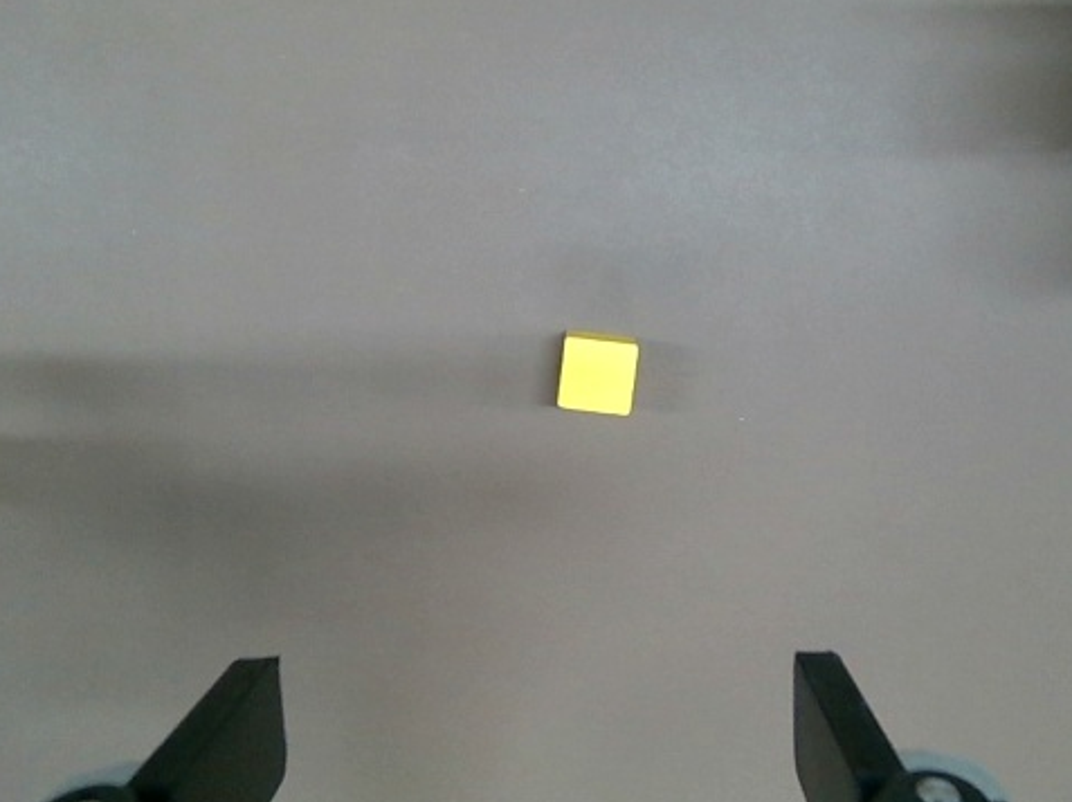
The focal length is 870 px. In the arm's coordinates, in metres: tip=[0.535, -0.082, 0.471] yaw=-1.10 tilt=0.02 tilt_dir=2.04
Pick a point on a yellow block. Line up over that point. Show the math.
Yellow block: at (598, 362)
Spot straight below the gripper: (589, 368)
Gap right in the image ≈ 0.007 m
Gap up in the image ≈ 0.004 m
Image right, in the arm's axes = (cos(yaw), sin(yaw)) = (cos(-1.10), sin(-1.10)) = (0.454, -0.891)
Image up, in the arm's axes = (-sin(yaw), cos(yaw)) = (0.891, 0.454)
Move = gap right * image right + gap up * image up = 0.007 * (0.454, -0.891) + 0.004 * (0.891, 0.454) = (0.007, -0.004) m
Target = tip + move = (0.535, -0.082) + (0.007, -0.004) = (0.542, -0.086) m
Distance to move = sqrt(0.007^2 + (-0.004)^2) = 0.008 m
Already lined up (within 0.02 m)? 0.008 < 0.02, so yes
